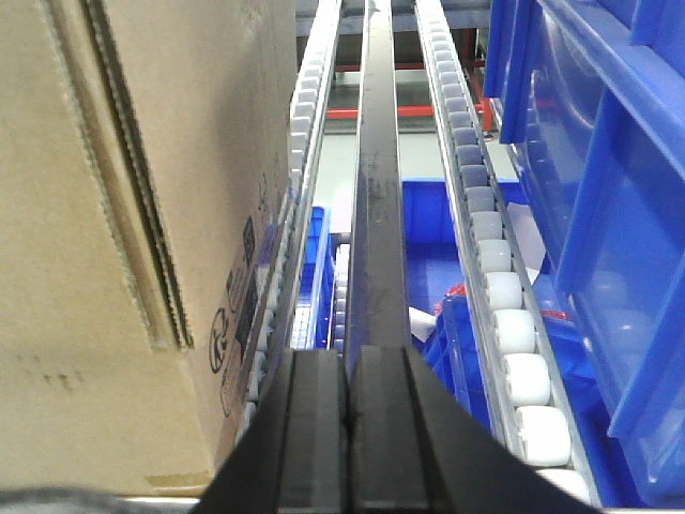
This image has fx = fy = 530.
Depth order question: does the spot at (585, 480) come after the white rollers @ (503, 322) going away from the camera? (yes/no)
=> no
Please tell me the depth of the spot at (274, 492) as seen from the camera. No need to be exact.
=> The spot at (274, 492) sits about 0.07 m away.
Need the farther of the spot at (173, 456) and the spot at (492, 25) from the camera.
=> Looks like the spot at (492, 25).
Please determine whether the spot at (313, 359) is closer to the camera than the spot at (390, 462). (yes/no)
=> no
